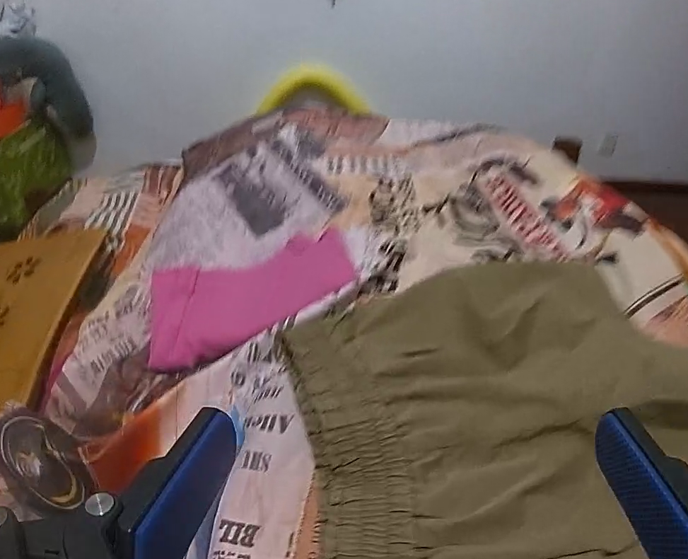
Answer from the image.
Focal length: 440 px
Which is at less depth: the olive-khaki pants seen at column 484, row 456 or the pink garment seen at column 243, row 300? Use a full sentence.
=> Of the olive-khaki pants seen at column 484, row 456 and the pink garment seen at column 243, row 300, the shallower in depth is the olive-khaki pants.
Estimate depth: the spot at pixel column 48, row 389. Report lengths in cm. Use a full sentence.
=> The camera sees the spot at pixel column 48, row 389 at a depth of 35.8 cm.
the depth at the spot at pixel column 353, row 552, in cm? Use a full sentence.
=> The distance between the lens and the spot at pixel column 353, row 552 is 22.6 cm.
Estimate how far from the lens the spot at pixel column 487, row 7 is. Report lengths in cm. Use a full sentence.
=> From where the picture was taken, the spot at pixel column 487, row 7 is about 125.7 cm away.
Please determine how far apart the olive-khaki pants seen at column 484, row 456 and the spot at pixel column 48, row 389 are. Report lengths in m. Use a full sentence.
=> From the olive-khaki pants seen at column 484, row 456 to the spot at pixel column 48, row 389 it is 0.410 m.
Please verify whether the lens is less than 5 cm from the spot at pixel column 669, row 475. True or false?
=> False.
